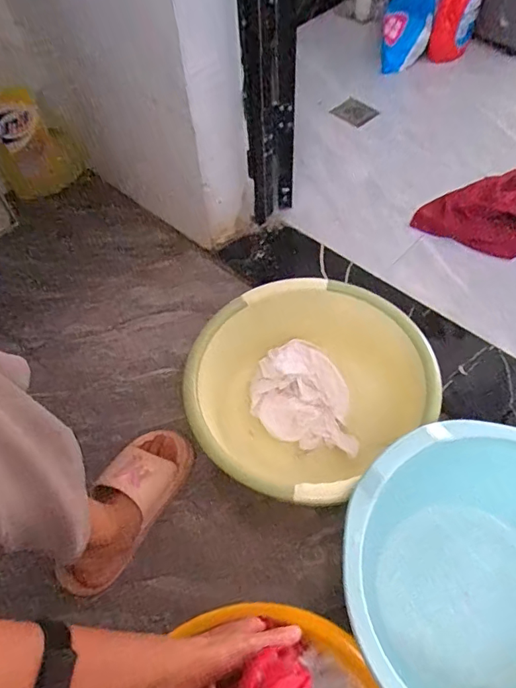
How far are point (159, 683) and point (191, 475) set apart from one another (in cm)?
37.5

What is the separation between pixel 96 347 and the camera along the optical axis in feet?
3.016

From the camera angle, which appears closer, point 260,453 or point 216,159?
point 260,453

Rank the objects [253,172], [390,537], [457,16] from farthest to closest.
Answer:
[457,16] → [253,172] → [390,537]

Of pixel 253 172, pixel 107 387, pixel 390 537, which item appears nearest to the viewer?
pixel 390 537

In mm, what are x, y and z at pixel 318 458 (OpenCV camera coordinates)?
(102, 194, 758)

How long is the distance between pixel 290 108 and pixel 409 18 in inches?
27.30

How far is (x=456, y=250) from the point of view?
0.992m

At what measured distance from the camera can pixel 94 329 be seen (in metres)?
0.937

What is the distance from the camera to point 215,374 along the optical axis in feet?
2.514

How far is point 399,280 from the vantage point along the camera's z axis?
3.244 feet

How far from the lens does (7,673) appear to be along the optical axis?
0.292 metres

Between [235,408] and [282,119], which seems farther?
[282,119]

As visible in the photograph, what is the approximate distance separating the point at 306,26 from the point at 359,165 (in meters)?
0.641

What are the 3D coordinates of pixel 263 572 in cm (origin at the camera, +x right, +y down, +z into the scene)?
(0.9, 35.2, 68.2)

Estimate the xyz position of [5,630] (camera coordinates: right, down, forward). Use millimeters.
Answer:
(-167, 192, 306)

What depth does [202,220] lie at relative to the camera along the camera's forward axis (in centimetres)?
102.9

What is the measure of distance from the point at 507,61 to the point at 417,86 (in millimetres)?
373

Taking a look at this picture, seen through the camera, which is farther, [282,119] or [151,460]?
[282,119]

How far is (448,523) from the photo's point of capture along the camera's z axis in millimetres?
691

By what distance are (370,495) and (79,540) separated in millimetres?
347

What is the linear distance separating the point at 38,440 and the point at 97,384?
0.402 m

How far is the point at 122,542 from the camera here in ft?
2.004
